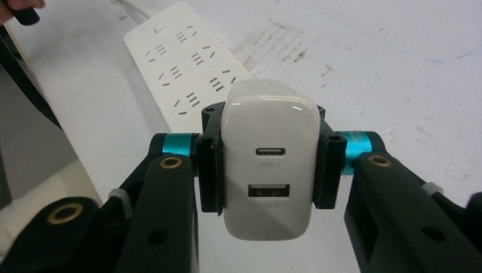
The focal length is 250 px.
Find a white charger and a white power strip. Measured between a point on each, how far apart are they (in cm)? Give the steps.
White charger: pixel (269, 120), depth ≈ 8.4 cm
White power strip: pixel (191, 69), depth ≈ 24.0 cm
Difference across the image ≈ 8.2 cm
Depth difference = 24.0 - 8.4 = 15.6 cm
Total distance = √(difference across the image² + depth difference²) = √(8.2² + 15.6²) = 17.6 cm
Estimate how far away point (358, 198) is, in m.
0.07
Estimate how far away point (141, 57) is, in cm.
26.6
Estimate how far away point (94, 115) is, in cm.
28.5
